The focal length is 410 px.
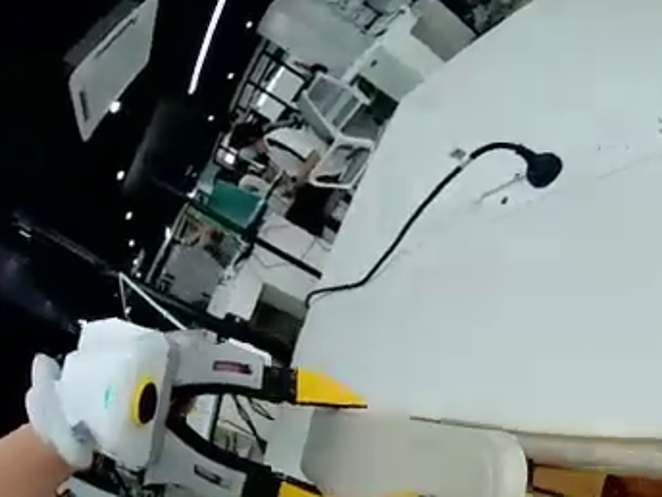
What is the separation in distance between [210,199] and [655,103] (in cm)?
193.2

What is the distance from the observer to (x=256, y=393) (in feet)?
0.80

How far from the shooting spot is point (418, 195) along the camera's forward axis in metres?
0.59

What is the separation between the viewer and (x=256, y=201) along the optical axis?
2.00 meters

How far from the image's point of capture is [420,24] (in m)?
3.69

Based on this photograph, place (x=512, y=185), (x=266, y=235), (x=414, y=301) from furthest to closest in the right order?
1. (x=266, y=235)
2. (x=414, y=301)
3. (x=512, y=185)

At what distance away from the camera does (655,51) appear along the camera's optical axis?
0.29 m

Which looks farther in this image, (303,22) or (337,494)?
(303,22)

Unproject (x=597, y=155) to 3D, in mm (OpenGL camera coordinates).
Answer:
(223, 91, -294)

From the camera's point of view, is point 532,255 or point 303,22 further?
point 303,22

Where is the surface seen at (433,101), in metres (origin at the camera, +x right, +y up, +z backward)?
(0.197, 0.316, -0.805)

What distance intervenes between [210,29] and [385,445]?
592.3 centimetres

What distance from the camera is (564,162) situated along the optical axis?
0.33 metres

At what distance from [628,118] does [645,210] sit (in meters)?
0.12

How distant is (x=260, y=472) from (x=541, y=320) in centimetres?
22.2

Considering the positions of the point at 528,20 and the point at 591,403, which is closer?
the point at 591,403

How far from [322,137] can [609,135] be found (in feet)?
7.50

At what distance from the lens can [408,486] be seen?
12.5 cm

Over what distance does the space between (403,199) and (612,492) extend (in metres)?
0.54

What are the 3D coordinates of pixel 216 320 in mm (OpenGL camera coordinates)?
(-248, -140, -833)

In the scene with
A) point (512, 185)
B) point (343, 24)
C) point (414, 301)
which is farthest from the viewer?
point (343, 24)

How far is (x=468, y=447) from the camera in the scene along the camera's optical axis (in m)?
0.10

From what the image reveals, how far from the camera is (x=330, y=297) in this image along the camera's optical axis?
711 mm
